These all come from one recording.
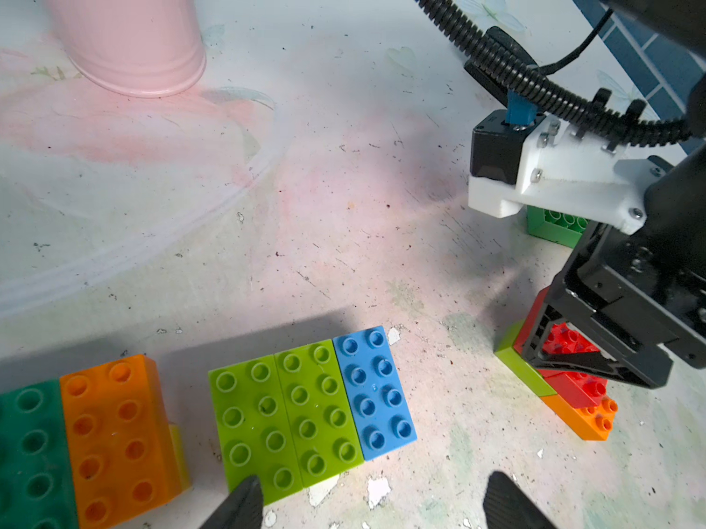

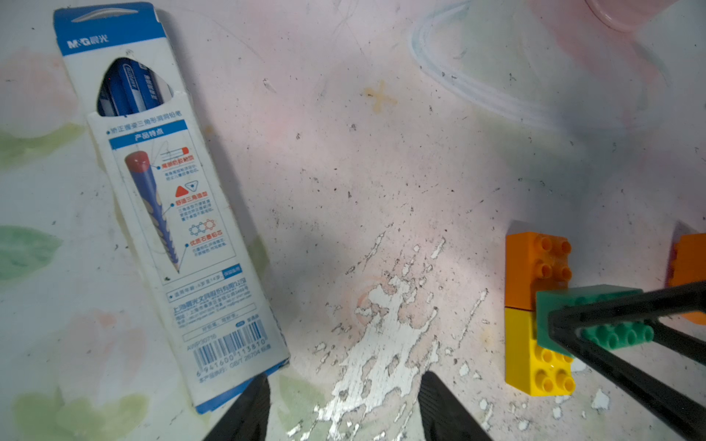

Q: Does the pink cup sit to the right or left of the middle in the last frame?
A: Right.
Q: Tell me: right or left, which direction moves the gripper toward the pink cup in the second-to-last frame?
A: Left.
